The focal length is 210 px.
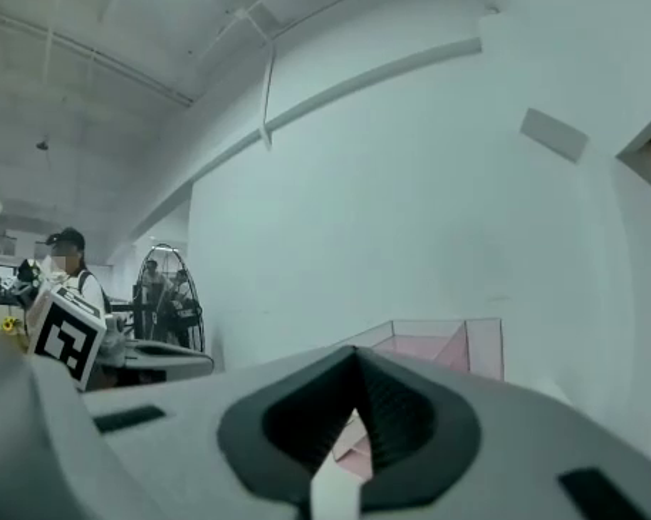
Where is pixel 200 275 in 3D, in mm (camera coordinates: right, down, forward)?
(-934, 123, 1539)

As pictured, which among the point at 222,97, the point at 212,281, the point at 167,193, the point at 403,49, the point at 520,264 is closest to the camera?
the point at 520,264

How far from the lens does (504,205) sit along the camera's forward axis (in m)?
0.531

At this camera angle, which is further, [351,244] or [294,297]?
[294,297]

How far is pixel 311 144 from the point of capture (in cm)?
101.3

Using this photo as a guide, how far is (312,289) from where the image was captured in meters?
0.942

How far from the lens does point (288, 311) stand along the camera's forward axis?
1.016 metres

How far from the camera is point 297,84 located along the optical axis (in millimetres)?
1055

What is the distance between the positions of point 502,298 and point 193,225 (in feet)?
6.732

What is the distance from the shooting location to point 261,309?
1.122 m

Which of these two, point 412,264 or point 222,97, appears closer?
point 412,264

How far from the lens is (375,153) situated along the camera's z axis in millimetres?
810

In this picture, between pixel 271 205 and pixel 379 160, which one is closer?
pixel 379 160

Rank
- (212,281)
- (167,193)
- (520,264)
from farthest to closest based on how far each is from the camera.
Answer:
(167,193) > (212,281) > (520,264)

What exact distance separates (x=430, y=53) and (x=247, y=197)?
124.3cm

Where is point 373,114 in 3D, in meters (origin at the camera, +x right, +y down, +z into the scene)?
(0.199, -0.656, 0.826)

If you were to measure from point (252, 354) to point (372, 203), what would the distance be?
3.315ft

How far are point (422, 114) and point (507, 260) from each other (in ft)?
2.154

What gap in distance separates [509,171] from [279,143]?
3.785ft

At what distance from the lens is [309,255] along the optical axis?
3.158 ft

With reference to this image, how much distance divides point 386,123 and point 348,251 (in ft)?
1.903

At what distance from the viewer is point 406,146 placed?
0.736 meters

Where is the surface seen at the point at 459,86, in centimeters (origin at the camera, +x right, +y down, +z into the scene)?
(52.3, -71.9, 60.9)
